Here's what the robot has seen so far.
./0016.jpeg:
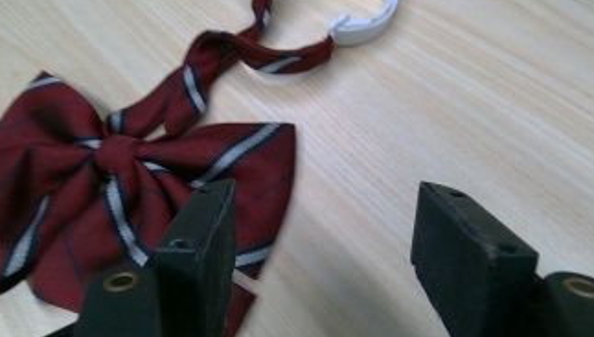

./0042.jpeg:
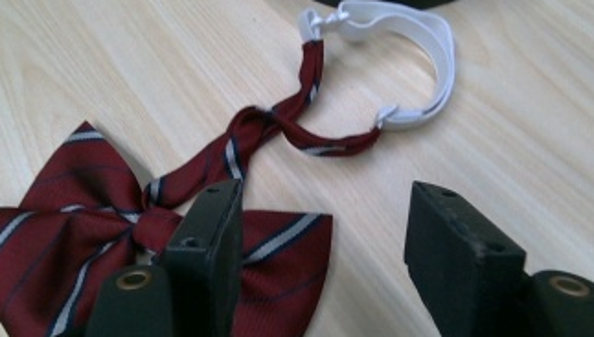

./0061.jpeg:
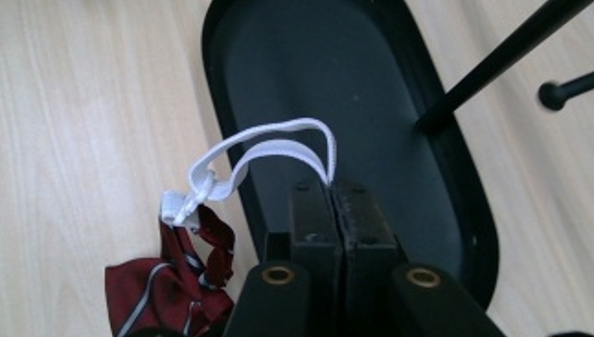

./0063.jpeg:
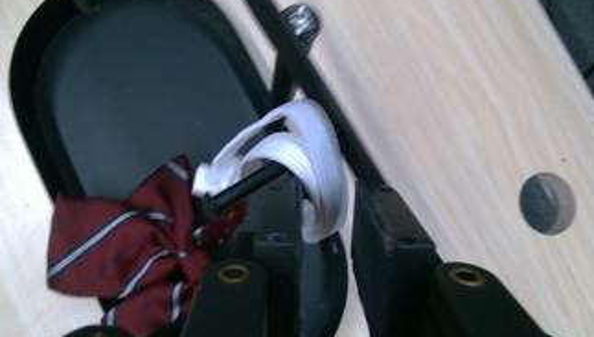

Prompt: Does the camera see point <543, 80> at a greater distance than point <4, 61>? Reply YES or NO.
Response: YES

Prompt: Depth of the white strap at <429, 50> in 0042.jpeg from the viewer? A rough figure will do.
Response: The range from the camera to the white strap at <429, 50> in 0042.jpeg is 7 inches.

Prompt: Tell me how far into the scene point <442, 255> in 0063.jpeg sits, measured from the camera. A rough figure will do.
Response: Point <442, 255> in 0063.jpeg is at a depth of 12 inches.

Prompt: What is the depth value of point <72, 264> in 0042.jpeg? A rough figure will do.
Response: Point <72, 264> in 0042.jpeg has a depth from the camera of 6 inches.

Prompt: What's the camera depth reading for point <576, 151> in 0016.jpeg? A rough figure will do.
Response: The camera sees point <576, 151> in 0016.jpeg at a depth of 6 inches.

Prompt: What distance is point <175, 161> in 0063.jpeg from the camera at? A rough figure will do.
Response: From where the picture was taken, point <175, 161> in 0063.jpeg is about 10 inches away.

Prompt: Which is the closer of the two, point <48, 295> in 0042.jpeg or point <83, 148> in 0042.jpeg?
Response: The nearer to the camera, of point <48, 295> in 0042.jpeg and point <83, 148> in 0042.jpeg, is point <48, 295> in 0042.jpeg.

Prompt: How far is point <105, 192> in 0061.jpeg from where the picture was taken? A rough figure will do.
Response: Point <105, 192> in 0061.jpeg appears at a camera distance of 11 inches.

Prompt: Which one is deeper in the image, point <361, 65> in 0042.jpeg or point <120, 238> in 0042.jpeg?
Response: Of point <120, 238> in 0042.jpeg and point <361, 65> in 0042.jpeg, the one sitting further away is point <361, 65> in 0042.jpeg.

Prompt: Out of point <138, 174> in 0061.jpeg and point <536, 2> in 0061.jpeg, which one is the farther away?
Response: Seen from the camera, of point <138, 174> in 0061.jpeg and point <536, 2> in 0061.jpeg the further one is point <536, 2> in 0061.jpeg.

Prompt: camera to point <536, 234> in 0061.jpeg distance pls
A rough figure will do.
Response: The estimated depth of point <536, 234> in 0061.jpeg from the camera is 12 inches.

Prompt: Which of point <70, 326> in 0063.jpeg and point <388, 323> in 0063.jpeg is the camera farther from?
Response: Between point <70, 326> in 0063.jpeg and point <388, 323> in 0063.jpeg, the object deeper in the scene is point <70, 326> in 0063.jpeg.

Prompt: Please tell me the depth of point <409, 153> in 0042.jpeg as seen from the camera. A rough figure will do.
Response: Looking through the camera, point <409, 153> in 0042.jpeg is about 7 inches away.

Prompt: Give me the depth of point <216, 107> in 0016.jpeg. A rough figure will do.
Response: The camera sees point <216, 107> in 0016.jpeg at a depth of 7 inches.

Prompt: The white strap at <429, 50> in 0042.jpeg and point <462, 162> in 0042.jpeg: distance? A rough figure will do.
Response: Taking depth into account, the white strap at <429, 50> in 0042.jpeg and point <462, 162> in 0042.jpeg are 2 inches apart.

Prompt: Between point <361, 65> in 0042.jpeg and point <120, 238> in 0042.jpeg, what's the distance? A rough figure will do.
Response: The distance separating point <361, 65> in 0042.jpeg and point <120, 238> in 0042.jpeg is roughly 5 inches.

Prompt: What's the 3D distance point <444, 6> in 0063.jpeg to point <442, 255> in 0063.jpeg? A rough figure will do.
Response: Point <442, 255> in 0063.jpeg lies at a distance from point <444, 6> in 0063.jpeg of about 8 inches.

